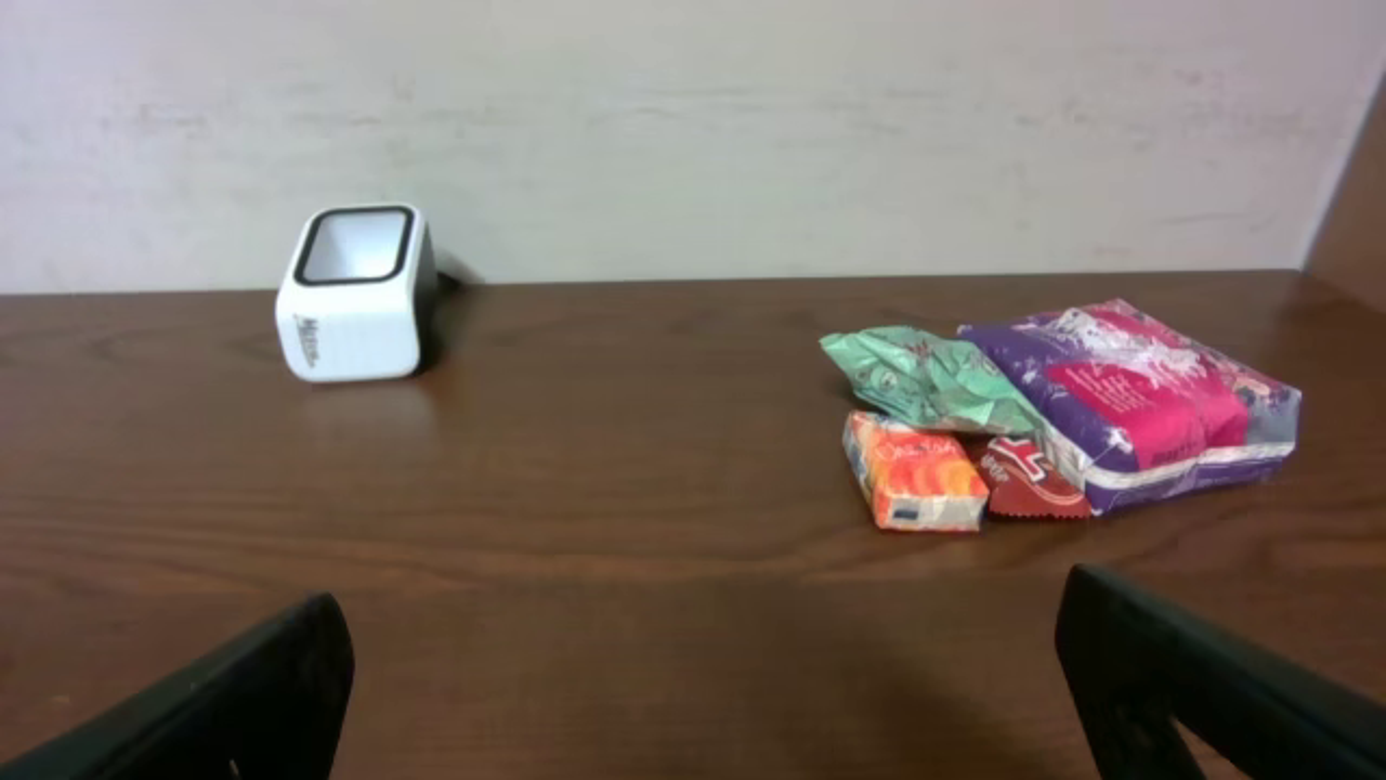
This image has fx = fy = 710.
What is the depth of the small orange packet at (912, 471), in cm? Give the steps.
True span ≈ 5.9 cm
Endpoints: (855, 470), (978, 474)
Span in pixels = √((978 - 855)² + (474 - 470)²) = 123 px
Distance from the camera = focal length × true span / span in pixels = 710 × 5.9 / 123 = 34.1 cm
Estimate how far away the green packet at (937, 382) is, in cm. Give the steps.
True span ≈ 10.8 cm
Endpoints: (830, 356), (1034, 407)
Span in pixels = √((1034 - 830)² + (407 - 356)²) = 210 px
Distance from the camera = focal length × true span / span in pixels = 710 × 10.8 / 210 = 36.5 cm
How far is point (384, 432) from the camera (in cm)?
42.4
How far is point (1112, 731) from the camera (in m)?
0.085
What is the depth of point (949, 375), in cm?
35.8
